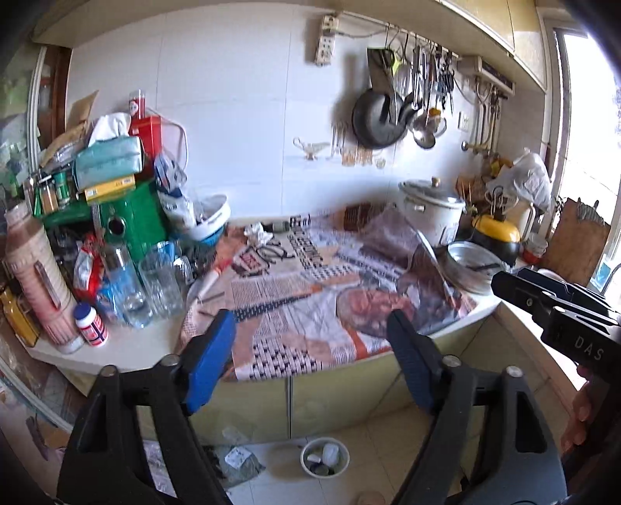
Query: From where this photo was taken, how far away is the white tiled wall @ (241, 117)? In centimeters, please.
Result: 63.3cm
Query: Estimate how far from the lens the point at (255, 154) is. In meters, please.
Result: 0.709m
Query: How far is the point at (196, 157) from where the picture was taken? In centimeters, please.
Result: 65.5cm
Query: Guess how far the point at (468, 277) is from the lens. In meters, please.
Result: 0.576m
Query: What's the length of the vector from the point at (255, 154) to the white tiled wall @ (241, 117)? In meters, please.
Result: 0.135m
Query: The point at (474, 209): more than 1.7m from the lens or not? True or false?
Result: false
